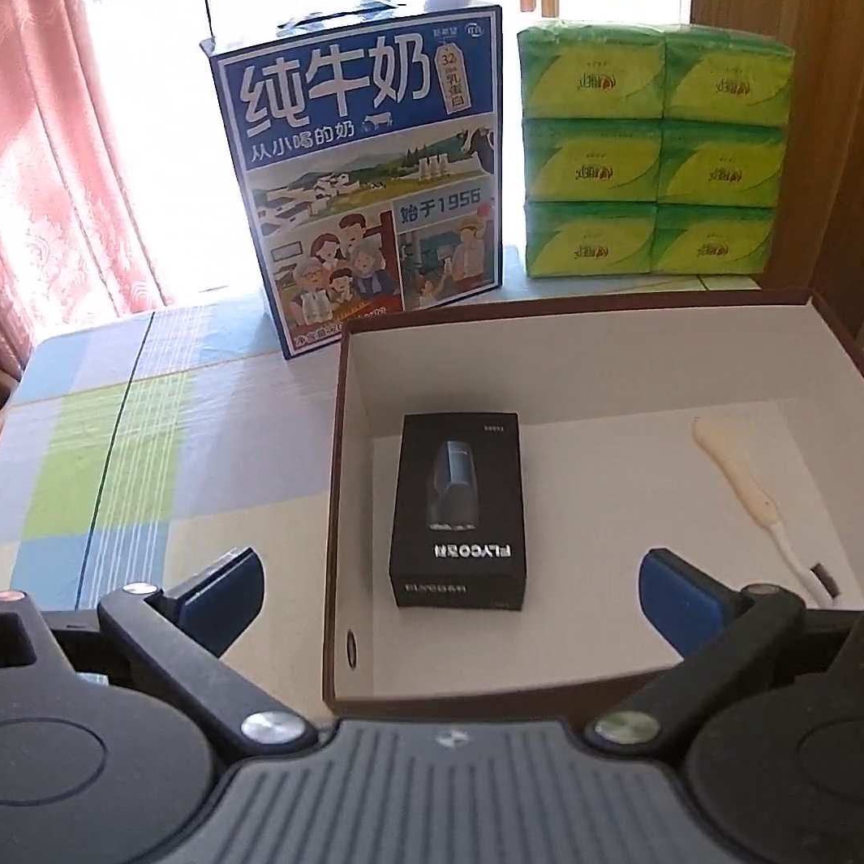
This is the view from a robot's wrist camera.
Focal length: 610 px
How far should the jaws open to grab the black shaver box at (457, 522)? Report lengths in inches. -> 3.1 inches
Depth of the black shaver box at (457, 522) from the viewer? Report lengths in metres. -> 0.364 metres
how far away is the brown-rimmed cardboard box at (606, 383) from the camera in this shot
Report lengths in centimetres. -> 44.4 centimetres
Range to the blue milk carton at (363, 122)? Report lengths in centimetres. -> 42.4 centimetres
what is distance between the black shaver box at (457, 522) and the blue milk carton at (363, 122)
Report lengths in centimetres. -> 30.2 centimetres
